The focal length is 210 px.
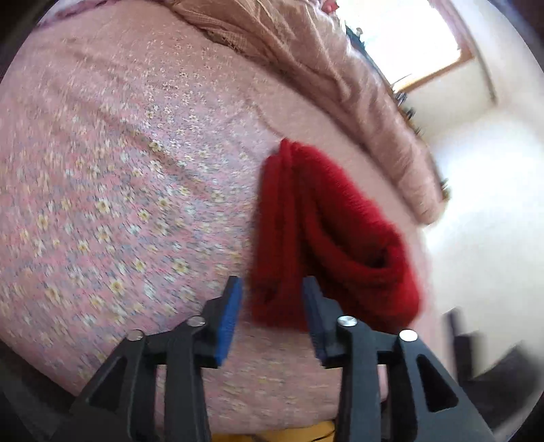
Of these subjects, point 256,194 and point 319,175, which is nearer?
point 319,175

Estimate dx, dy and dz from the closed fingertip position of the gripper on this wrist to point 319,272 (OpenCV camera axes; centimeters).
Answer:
(3.9, 0.1, 3.5)

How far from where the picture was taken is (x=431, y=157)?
2.018 metres

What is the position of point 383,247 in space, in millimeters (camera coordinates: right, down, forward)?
(75, 13, 127)

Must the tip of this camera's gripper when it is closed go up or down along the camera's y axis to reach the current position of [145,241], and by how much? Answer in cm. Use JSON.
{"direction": "up", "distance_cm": 2.6}

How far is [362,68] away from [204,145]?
1.643 ft

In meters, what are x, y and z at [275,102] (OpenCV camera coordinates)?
(0.006, -0.227, 0.329)

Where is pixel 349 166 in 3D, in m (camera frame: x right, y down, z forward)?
(0.183, -0.147, 0.455)

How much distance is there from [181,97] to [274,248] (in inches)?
7.83

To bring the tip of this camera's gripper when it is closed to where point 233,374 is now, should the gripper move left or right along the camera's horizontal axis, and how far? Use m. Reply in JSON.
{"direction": "left", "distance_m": 0.030}

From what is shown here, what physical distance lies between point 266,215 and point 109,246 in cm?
13.5

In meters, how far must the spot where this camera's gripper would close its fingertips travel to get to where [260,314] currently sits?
0.049

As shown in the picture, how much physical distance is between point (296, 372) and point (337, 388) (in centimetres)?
9.3

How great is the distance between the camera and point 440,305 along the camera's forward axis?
50.99 inches

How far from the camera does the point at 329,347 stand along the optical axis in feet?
0.221

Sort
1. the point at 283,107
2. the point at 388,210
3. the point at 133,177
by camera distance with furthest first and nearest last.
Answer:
the point at 388,210 > the point at 283,107 > the point at 133,177

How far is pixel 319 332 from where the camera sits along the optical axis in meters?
0.077

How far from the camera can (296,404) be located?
0.162m

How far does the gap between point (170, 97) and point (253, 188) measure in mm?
144

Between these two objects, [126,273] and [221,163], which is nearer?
[126,273]

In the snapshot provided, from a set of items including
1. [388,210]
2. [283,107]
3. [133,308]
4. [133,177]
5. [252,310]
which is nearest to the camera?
[133,308]

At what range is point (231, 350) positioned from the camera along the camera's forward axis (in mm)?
140

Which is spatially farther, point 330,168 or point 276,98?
point 276,98

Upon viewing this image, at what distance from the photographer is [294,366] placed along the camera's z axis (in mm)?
173

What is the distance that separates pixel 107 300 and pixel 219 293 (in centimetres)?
8.4

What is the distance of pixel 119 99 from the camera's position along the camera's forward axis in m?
0.132

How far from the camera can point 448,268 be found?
1.387 metres
